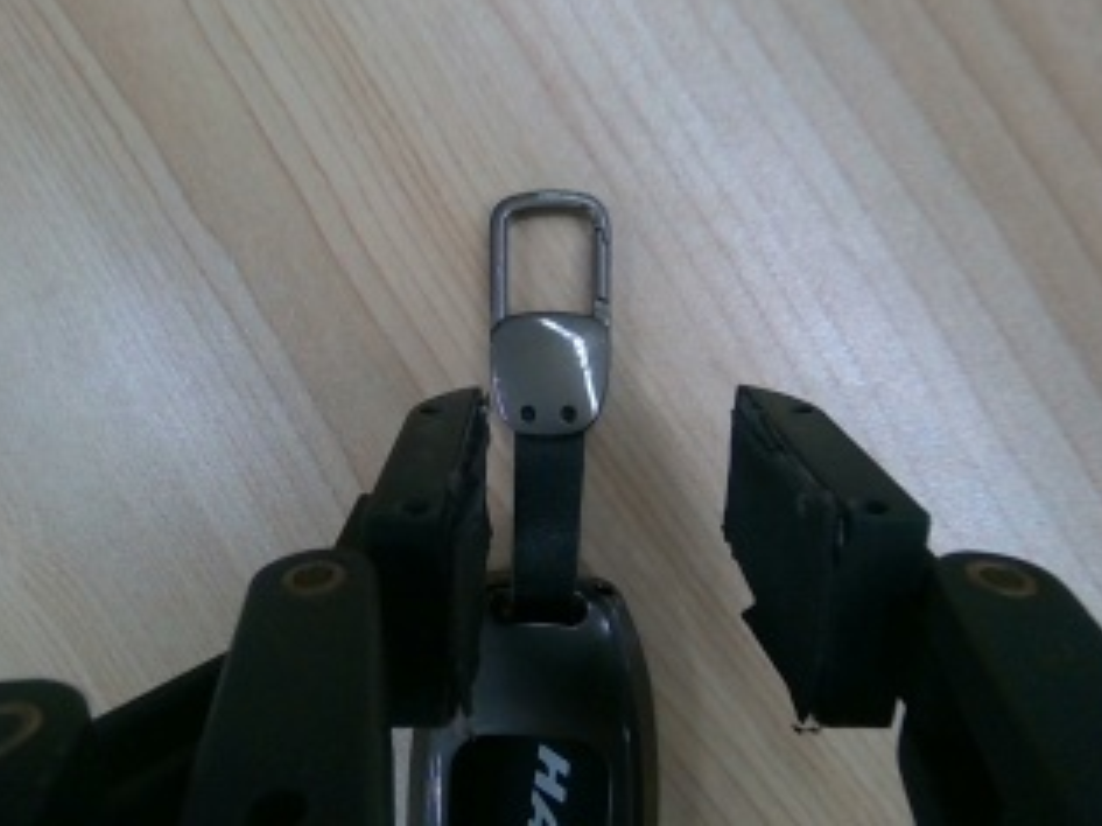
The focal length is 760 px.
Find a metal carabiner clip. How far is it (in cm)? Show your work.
Position in the image: (547, 344)
Edge pixels: (551, 190), (551, 432)
Size in pixels = 432 - 190 = 242 px
Real size ≈ 4.3 cm
Distance = focal length · real size / size in pixels = 760 · 4.3 / 242 = 13.5 cm
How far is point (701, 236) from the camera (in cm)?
13.7
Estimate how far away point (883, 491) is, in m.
0.07
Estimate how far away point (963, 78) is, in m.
0.13
